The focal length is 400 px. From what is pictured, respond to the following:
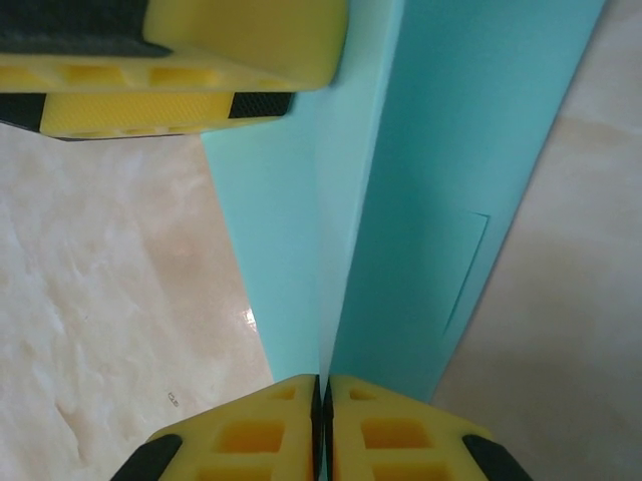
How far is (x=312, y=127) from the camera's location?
107 mm

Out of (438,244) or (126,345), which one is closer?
(438,244)

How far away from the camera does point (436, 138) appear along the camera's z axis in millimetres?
90

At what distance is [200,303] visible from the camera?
0.122 meters

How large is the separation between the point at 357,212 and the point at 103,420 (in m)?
0.119

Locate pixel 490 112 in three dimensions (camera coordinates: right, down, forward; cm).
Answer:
(3.7, -2.9, 8.5)

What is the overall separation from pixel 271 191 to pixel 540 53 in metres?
0.072

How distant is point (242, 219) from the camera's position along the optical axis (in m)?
0.117

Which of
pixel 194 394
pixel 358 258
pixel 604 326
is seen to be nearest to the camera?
pixel 604 326

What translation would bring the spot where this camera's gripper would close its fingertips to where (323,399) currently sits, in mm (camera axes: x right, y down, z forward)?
(0, -2, -8)

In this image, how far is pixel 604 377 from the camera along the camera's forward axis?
0.248 feet

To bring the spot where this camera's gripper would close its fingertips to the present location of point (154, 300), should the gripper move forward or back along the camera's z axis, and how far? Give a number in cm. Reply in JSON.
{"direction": "forward", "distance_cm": 3.8}

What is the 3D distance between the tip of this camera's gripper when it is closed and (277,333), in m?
0.023

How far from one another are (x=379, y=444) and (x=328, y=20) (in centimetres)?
7.6

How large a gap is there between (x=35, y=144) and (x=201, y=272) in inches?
4.35

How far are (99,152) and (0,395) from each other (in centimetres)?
11.7

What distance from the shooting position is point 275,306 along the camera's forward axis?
0.109 metres

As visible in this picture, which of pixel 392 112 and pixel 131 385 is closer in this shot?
pixel 392 112

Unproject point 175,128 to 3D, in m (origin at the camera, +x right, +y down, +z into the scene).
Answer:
(-0.039, -0.031, 0.105)

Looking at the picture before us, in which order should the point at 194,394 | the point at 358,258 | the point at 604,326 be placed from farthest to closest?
the point at 194,394 → the point at 358,258 → the point at 604,326

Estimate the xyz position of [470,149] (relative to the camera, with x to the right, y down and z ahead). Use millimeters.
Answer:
(33, -21, 87)

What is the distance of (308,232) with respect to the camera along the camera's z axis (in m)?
0.106

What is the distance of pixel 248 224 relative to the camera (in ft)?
0.379

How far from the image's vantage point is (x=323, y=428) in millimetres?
82

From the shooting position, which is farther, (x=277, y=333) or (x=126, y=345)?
(x=126, y=345)

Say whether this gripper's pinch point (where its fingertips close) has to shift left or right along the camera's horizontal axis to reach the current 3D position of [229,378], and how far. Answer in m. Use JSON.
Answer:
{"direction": "left", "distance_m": 0.028}
